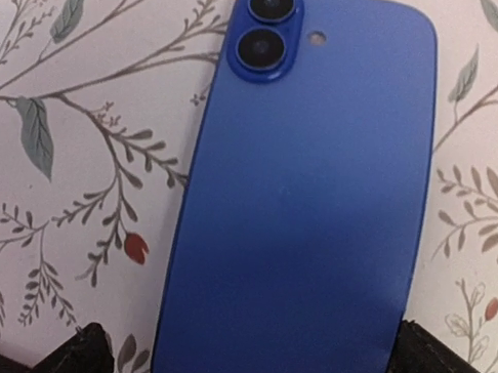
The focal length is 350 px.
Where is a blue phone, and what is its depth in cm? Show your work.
Position in the image: (297, 242)
Edge pixels: (188, 186), (419, 234)
Size in the image = sqrt((419 - 188)^2 + (234 - 186)^2) = 236 px
Real size: about 7.0 cm
Depth = focal length * real size / size in the image = 350 * 7.0 / 236 = 10.4 cm
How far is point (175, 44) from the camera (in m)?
0.12
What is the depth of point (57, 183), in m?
0.11
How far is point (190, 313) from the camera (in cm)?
9.7
